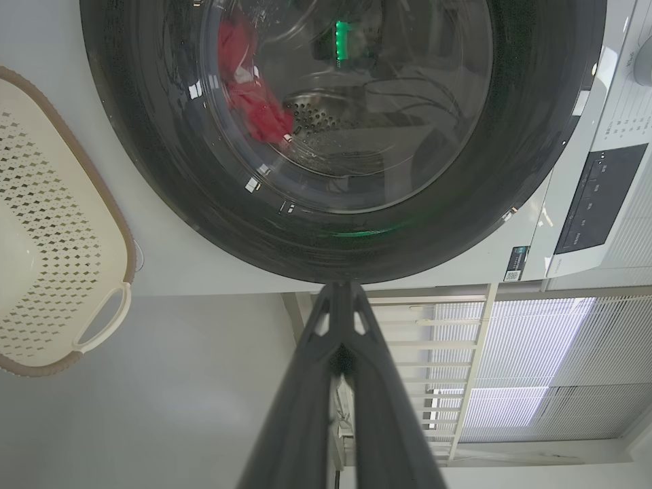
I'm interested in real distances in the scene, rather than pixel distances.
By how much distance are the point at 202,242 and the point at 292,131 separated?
0.206m

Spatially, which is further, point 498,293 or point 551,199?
point 498,293

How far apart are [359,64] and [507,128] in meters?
0.187

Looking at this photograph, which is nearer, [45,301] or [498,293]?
[45,301]

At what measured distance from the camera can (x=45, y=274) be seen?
46.6cm

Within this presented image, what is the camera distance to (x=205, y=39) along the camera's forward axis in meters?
0.347

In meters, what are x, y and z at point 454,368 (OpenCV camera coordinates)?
(0.747, 0.725, 1.902)

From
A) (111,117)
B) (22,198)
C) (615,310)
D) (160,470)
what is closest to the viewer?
(111,117)

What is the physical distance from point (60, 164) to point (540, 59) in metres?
0.541

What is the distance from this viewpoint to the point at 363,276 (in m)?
0.436

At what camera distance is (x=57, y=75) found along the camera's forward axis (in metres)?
0.358

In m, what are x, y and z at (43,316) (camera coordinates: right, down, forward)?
(-0.355, 0.090, 0.419)

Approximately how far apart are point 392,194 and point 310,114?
6.10 inches

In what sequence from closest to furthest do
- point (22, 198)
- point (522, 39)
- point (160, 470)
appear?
point (522, 39) → point (22, 198) → point (160, 470)

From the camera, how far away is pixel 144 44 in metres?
0.311

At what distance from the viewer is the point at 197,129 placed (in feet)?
1.221

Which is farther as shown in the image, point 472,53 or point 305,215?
point 305,215

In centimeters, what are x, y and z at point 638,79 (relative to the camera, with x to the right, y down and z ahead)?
(32.3, -17.0, 30.8)

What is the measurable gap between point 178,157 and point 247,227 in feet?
0.361

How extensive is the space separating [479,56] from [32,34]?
46.5 centimetres

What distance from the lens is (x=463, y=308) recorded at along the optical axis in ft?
5.385

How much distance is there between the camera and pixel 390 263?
0.425m

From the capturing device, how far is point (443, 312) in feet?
5.501
